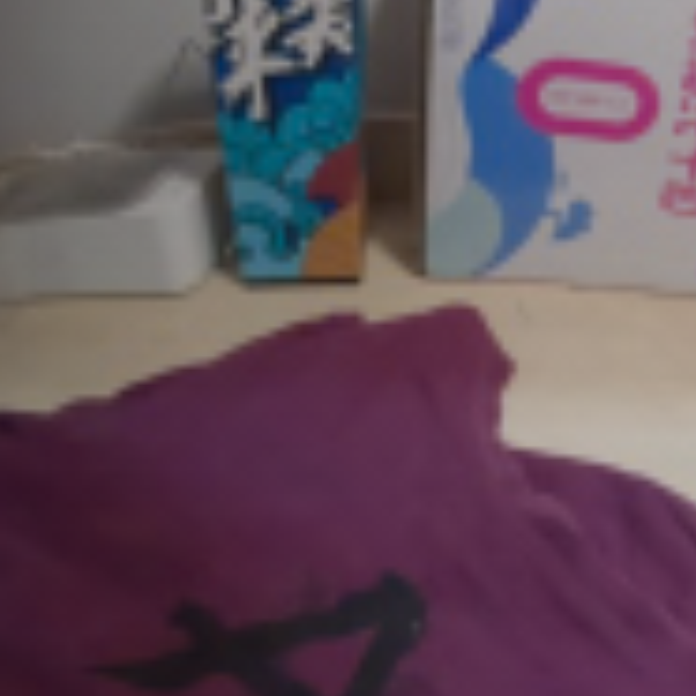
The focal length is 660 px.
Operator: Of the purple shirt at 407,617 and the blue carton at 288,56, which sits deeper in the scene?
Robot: the blue carton
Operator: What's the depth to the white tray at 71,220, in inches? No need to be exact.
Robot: 14 in
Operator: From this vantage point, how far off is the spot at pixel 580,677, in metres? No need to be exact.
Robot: 0.18 m
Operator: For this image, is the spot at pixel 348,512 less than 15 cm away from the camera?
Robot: nope
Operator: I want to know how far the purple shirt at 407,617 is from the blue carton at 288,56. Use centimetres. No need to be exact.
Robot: 25 cm
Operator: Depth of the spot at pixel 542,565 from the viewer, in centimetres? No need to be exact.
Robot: 21 cm
